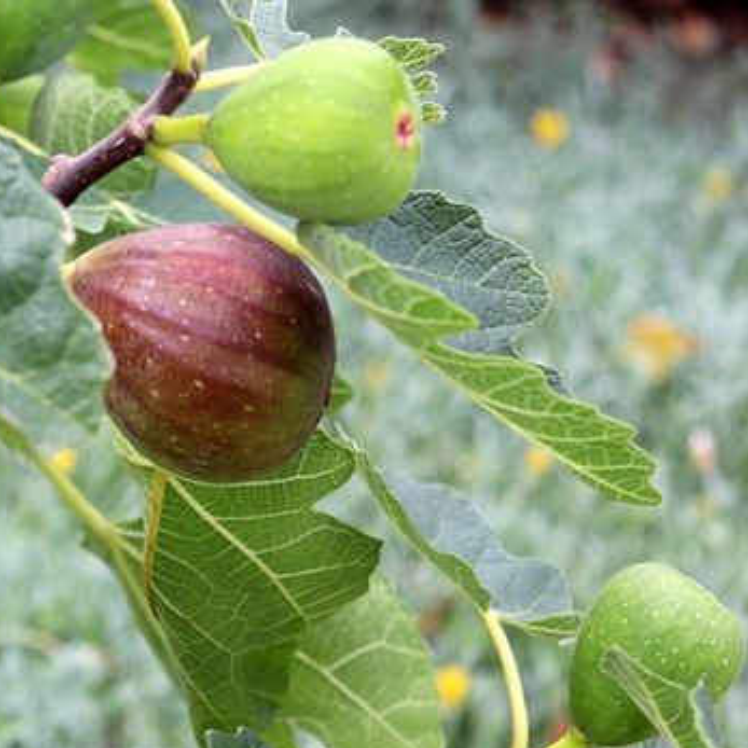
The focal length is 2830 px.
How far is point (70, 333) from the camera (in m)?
0.414
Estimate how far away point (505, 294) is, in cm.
50.0
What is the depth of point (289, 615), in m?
0.582
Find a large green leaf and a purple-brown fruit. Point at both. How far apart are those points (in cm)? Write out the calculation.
Large green leaf: pixel (483, 313), depth ~ 50.0 cm
Purple-brown fruit: pixel (210, 345), depth ~ 47.1 cm
Gap across the image ~ 4.8 cm
Depth gap = 50.0 - 47.1 = 2.9 cm
Total distance = sqrt(gap across the image**2 + depth gap**2) = sqrt(4.8**2 + 2.9**2) = 5.6 cm
